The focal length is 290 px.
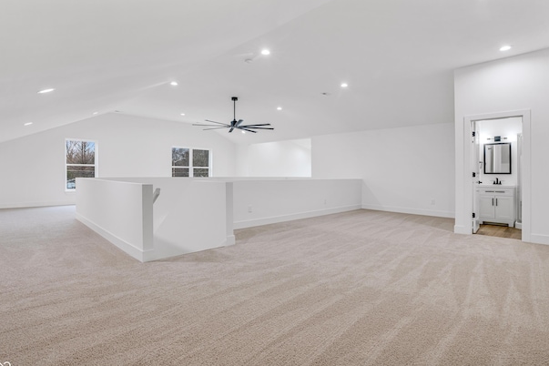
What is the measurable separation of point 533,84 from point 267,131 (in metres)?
7.83

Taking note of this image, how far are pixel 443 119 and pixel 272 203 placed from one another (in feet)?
15.7

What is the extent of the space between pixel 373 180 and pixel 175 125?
751cm

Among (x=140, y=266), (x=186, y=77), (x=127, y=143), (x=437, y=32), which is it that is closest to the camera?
(x=140, y=266)

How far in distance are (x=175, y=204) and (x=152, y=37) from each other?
4935mm

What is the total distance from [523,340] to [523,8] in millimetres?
3565

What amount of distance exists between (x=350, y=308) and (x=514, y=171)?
20.0 feet

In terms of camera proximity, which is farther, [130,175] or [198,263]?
[130,175]

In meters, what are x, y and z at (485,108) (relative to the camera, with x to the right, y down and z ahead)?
(3.46, -1.21, 4.78)

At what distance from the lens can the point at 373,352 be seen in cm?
169

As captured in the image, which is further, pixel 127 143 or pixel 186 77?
pixel 127 143

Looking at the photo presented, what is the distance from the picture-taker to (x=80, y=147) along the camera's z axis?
9.59 m

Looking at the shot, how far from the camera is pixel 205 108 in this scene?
8.76 m

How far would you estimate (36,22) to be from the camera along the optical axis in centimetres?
147

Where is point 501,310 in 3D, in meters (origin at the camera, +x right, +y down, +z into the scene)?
(1.73, 0.97, 2.22)

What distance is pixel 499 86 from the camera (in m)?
4.67

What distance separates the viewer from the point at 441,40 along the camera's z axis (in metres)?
4.15

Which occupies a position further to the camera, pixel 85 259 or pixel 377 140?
pixel 377 140

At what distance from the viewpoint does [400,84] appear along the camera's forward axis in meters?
6.09

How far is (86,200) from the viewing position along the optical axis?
613 cm

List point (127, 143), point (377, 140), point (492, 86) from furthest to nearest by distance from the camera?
1. point (127, 143)
2. point (377, 140)
3. point (492, 86)

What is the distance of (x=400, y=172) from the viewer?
8.18 m

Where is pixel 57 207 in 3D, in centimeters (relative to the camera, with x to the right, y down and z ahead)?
(-654, 73, 891)
